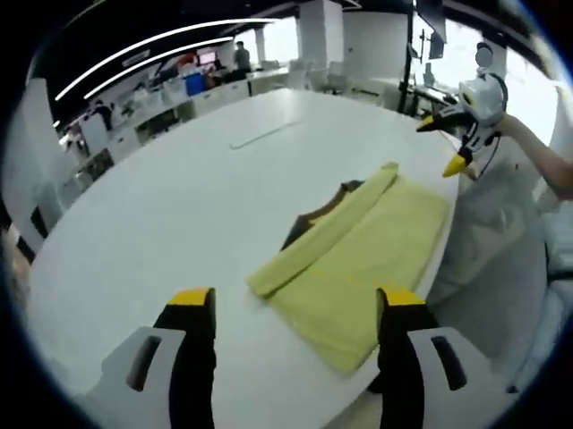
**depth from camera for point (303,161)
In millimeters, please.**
445

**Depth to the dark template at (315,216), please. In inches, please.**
12.5

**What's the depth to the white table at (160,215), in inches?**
13.8

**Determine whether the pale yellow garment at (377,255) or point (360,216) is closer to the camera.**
pale yellow garment at (377,255)

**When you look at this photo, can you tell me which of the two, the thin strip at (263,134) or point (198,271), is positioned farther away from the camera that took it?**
thin strip at (263,134)

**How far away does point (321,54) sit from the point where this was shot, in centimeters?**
318.1

